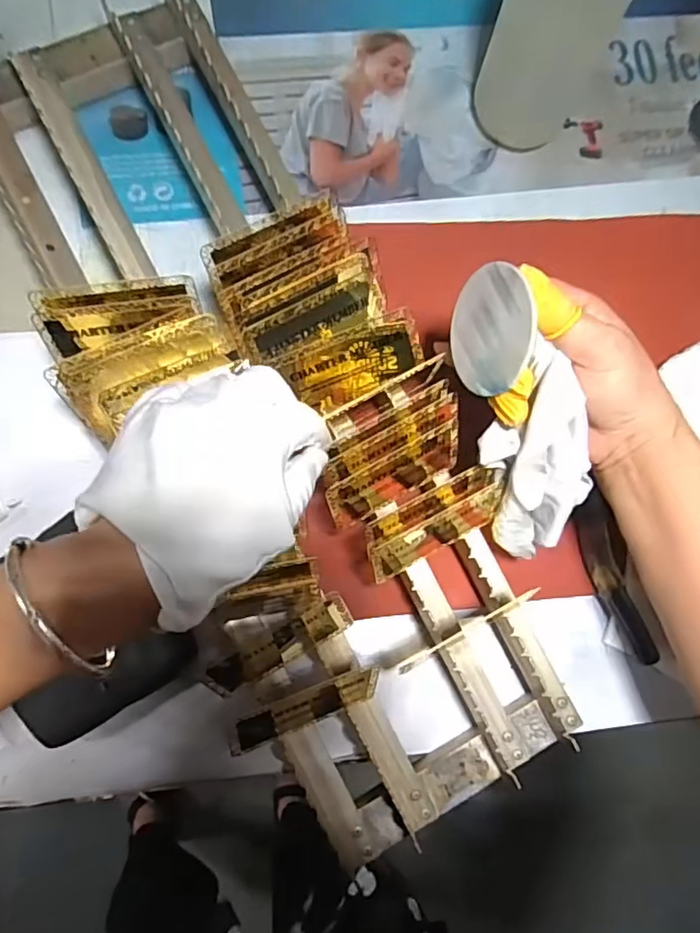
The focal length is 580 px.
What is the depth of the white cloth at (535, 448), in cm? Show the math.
Opposite edges: (536, 340), (553, 547)
Physical span ≈ 11.5 cm
Span in pixels = √((553 - 536)² + (547 - 340)²) = 208 px
Distance from the camera = focal length · physical span / span in pixels = 580 · 11.5 / 208 = 32.1 cm
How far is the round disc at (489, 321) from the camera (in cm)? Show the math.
Opposite edges: (494, 262), (494, 397)
Physical span ≈ 6.8 cm
Span in pixels = 397 - 262 = 135 px
Distance from the camera = focal length · physical span / span in pixels = 580 · 6.8 / 135 = 29.2 cm
